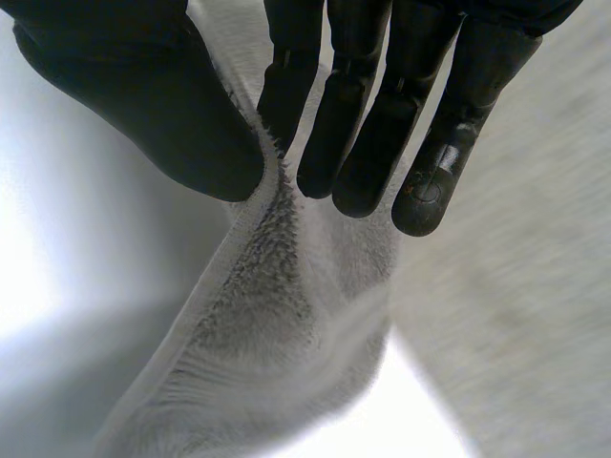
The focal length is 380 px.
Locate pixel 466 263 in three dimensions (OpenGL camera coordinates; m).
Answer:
(0.244, -0.056, -0.556)

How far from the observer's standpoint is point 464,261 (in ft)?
1.829

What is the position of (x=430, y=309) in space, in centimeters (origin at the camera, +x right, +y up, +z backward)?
(19.9, -13.0, -58.3)

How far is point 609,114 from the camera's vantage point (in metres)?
0.473

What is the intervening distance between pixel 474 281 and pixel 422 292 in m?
0.078

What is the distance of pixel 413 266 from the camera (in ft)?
1.943

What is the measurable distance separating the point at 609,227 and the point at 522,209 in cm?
10.0

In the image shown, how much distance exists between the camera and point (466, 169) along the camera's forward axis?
552mm

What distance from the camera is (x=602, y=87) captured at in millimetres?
475

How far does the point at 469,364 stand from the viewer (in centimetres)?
55.9

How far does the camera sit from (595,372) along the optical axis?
489 mm

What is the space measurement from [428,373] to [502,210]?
10.79 inches

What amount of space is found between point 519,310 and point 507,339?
4.6cm

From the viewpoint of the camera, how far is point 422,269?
1.923 feet
